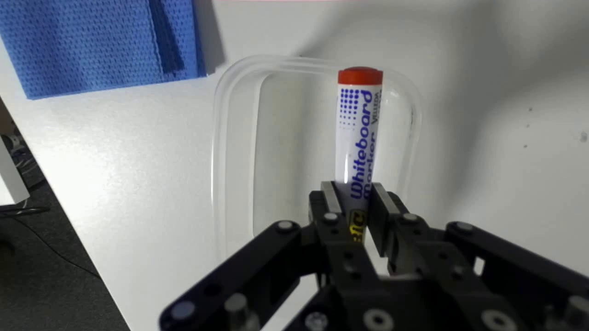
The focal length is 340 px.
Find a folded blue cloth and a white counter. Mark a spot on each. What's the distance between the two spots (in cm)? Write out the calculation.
Folded blue cloth: pixel (101, 46), depth ≈ 22.1 cm
White counter: pixel (152, 183), depth ≈ 26.7 cm
Gap in the image plane ≈ 9.4 cm
Depth gap = 26.7 - 22.1 = 4.6 cm
Total distance = √(gap in the image plane² + depth gap²) = √(9.4² + 4.6²) = 10.5 cm
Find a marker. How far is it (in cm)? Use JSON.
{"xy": [356, 124], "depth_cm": 14.6}
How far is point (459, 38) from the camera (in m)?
0.209
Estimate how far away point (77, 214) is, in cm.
28.4
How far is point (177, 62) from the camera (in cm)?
22.6
